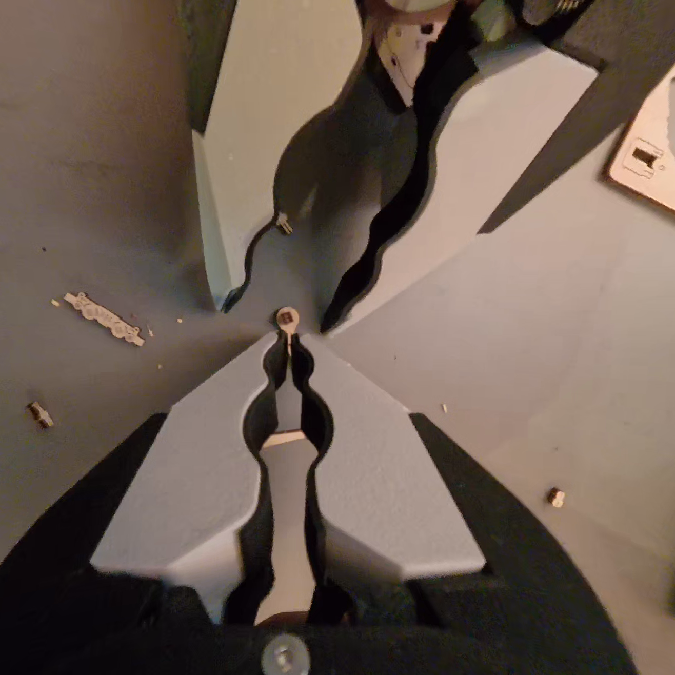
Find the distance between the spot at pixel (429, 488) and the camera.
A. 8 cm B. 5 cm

A. 8 cm

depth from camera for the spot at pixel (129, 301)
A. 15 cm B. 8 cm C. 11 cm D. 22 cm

A. 15 cm

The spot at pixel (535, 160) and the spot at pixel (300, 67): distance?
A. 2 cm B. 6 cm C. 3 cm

B. 6 cm

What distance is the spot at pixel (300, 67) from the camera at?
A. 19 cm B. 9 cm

B. 9 cm

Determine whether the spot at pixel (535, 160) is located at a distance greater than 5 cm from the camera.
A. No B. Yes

B. Yes

